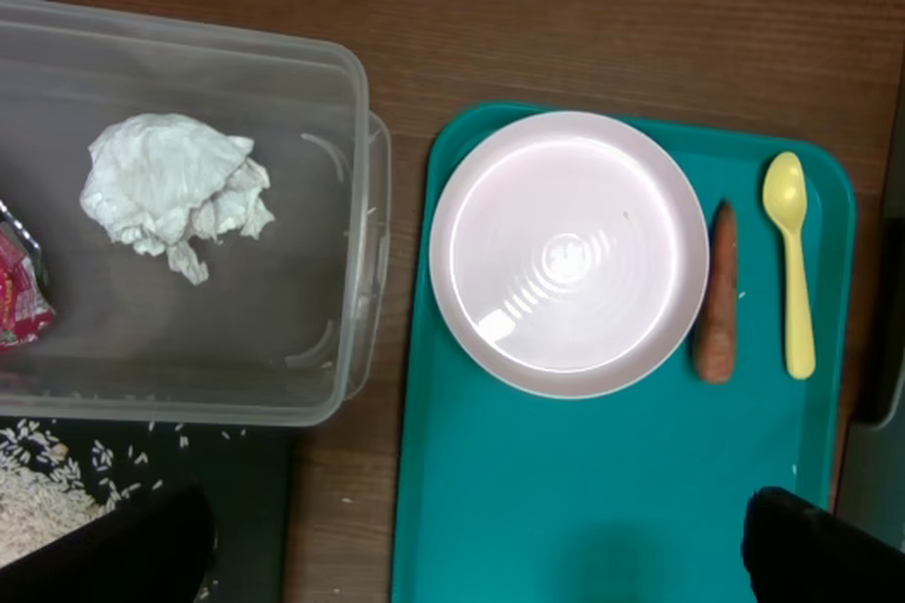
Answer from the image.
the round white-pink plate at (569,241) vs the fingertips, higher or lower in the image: Higher.
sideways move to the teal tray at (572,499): Right 2.5 inches.
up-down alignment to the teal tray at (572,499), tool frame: Down 8.5 inches.
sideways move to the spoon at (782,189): Right 8.3 inches.
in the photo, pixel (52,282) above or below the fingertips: Above.
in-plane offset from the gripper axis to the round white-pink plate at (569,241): Right 2.4 inches, then down 2.1 inches.
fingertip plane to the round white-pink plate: 11.5 inches.
